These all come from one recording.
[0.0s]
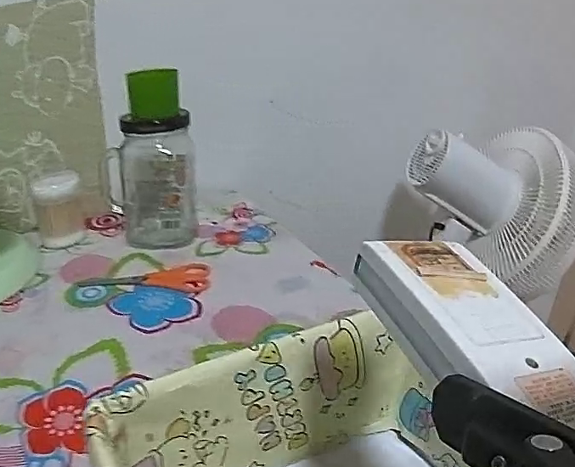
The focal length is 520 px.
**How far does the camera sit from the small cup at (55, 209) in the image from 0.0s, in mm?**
533 mm

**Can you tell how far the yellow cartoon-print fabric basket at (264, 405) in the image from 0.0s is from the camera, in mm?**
246 mm

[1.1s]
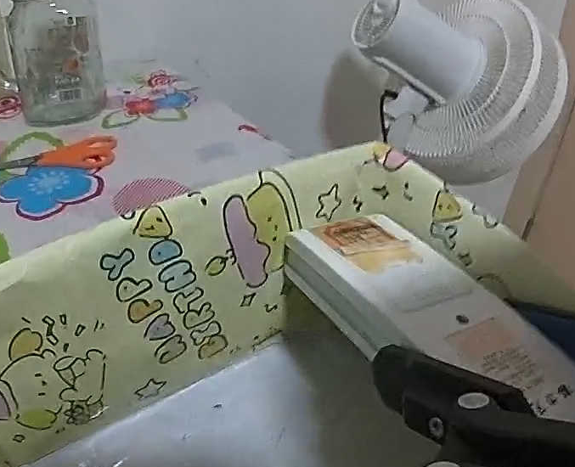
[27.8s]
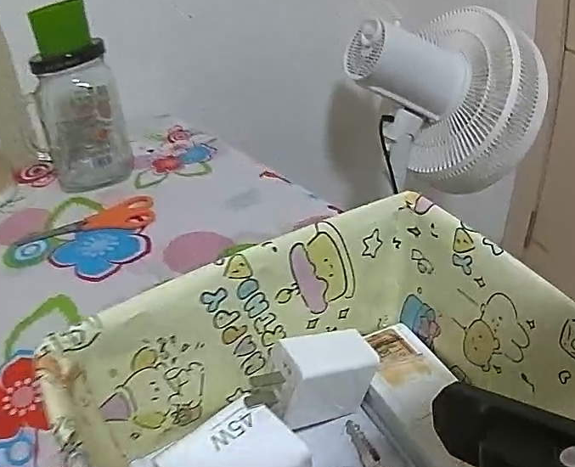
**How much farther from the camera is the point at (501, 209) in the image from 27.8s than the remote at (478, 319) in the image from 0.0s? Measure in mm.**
1160 mm

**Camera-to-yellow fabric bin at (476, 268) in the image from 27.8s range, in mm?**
230 mm

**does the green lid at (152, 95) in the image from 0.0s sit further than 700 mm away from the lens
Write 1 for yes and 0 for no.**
0

